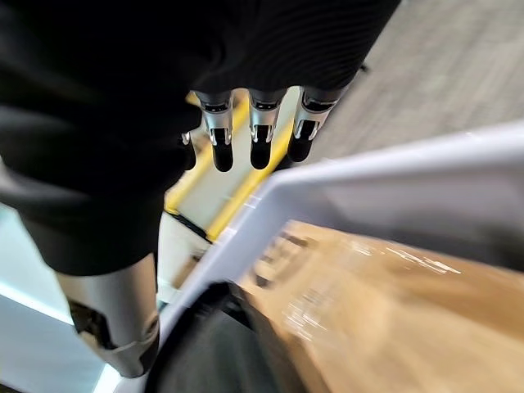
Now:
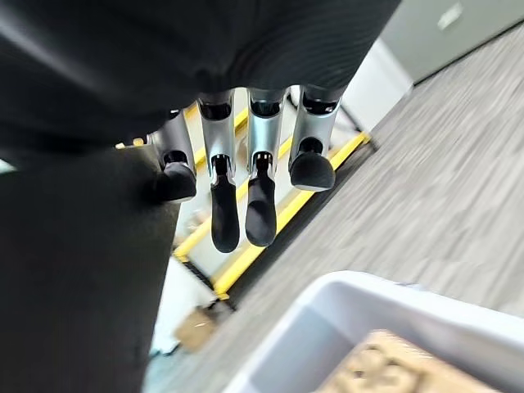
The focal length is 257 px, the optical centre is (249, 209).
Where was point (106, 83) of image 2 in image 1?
on the gripper
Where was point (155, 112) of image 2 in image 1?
on the gripper
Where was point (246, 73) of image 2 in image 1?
on the gripper
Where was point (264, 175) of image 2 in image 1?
moved
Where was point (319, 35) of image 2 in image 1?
on the gripper
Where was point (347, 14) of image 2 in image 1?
on the gripper
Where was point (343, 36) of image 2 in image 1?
on the gripper
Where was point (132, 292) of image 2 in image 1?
on the gripper
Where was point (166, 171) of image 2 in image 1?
moved
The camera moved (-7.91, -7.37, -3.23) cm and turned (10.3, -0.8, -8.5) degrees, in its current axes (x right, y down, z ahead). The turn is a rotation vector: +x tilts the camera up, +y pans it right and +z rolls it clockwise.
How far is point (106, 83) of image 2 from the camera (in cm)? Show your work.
In image 1: it moves with the camera, so can't triangulate
Estimated depth ≈ 5.0 cm
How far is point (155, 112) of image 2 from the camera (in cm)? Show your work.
In image 1: it moves with the camera, so can't triangulate
Estimated depth ≈ 6.3 cm
